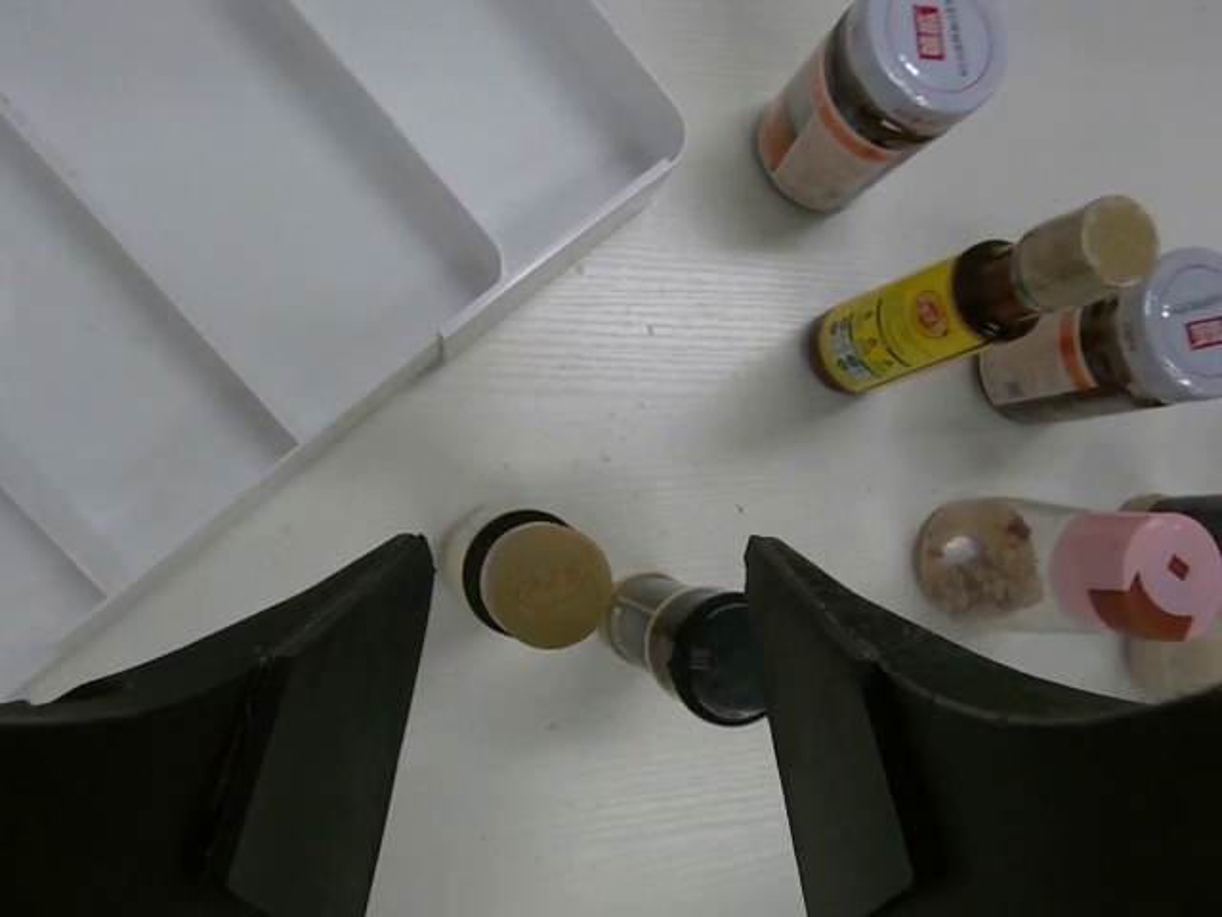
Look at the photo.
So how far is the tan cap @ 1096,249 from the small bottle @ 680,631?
16.2 cm
